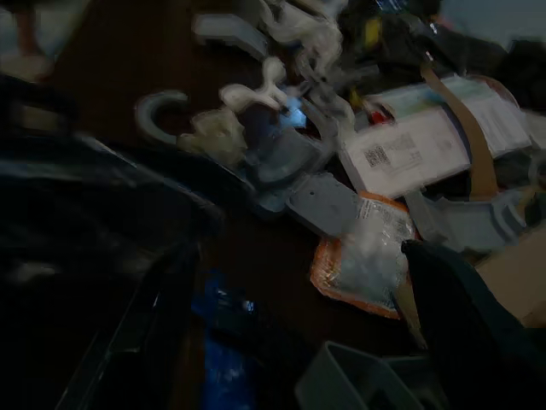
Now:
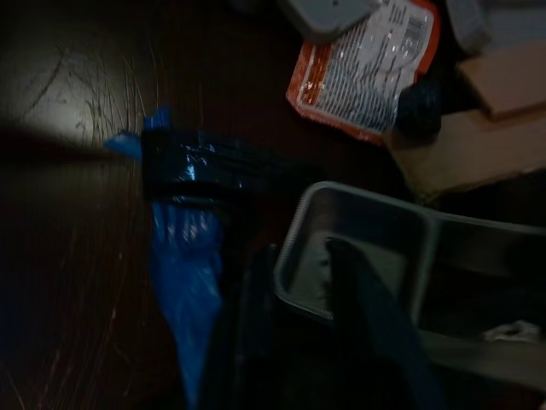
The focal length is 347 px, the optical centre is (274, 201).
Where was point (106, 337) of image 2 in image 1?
out of view
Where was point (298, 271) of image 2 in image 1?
out of view
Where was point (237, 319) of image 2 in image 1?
on the gripper
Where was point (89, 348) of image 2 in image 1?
out of view
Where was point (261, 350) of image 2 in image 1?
on the gripper
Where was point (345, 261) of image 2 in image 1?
on the gripper
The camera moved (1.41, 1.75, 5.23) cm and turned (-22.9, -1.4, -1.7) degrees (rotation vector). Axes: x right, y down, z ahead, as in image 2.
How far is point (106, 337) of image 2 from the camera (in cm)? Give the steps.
In image 1: out of view, so can't triangulate
Depth ≈ 12.5 cm
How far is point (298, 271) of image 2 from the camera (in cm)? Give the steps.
In image 1: out of view, so can't triangulate
Depth ≈ 12.8 cm
